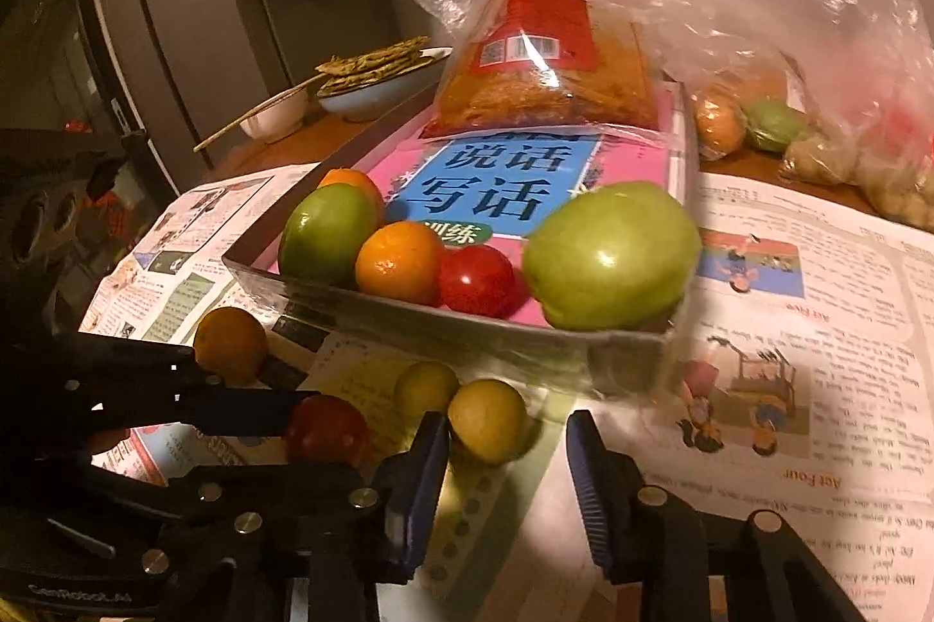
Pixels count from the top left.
### Give me the width of the small yellow fruit located at (487, 411), please. In meters, please. A rough figure will do.
The small yellow fruit located at (487, 411) measures 0.02 m across.

### hey which is further back, the green fruit located at (611, 260) or the small yellow fruit located at (487, 411)
Of the green fruit located at (611, 260) and the small yellow fruit located at (487, 411), the camera is farther from the small yellow fruit.

### Guess how far the newspaper located at (794, 341) is from the lens. In meters, please. A rough figure will do.
Seen from the camera, the newspaper located at (794, 341) lies at a depth of 0.13 m.

